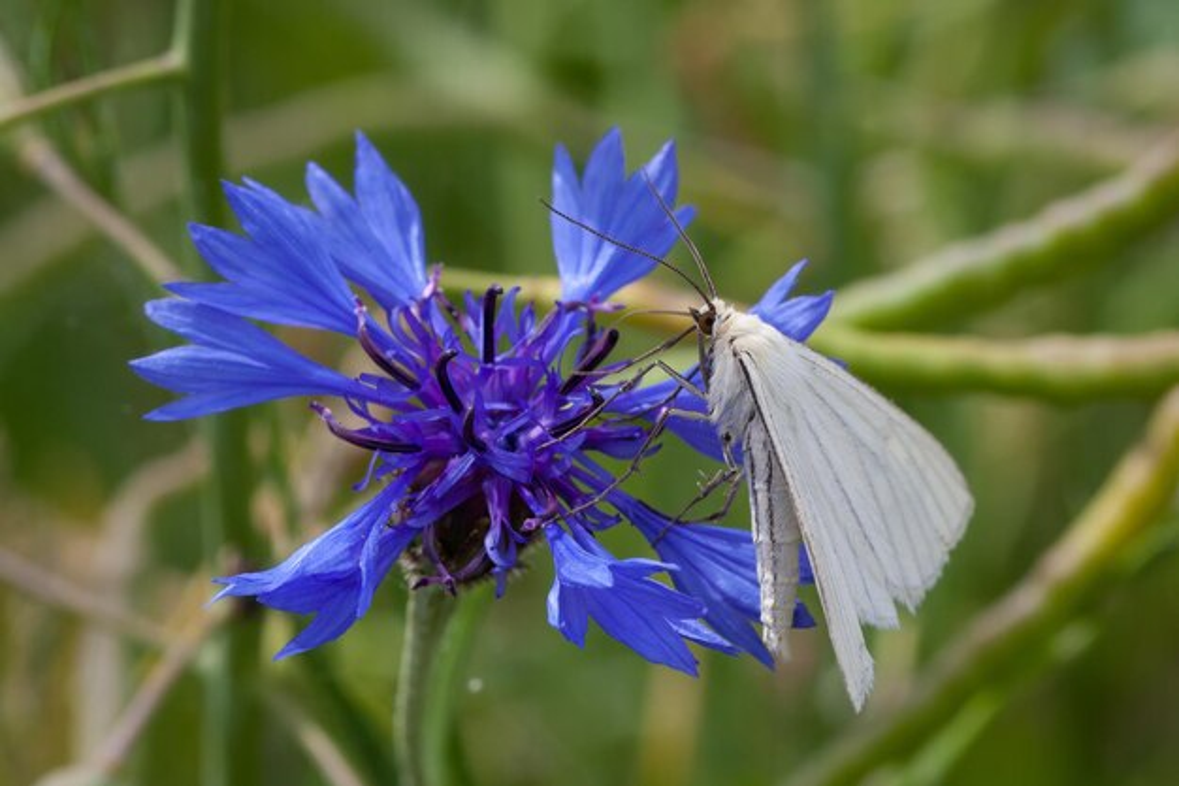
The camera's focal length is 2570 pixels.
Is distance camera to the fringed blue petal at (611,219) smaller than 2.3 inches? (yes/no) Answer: No
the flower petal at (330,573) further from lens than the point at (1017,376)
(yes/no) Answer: No
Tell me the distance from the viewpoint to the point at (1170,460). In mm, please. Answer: 154
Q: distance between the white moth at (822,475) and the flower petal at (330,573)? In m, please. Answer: 0.028
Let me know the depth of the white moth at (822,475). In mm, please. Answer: 132
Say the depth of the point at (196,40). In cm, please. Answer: 13.3
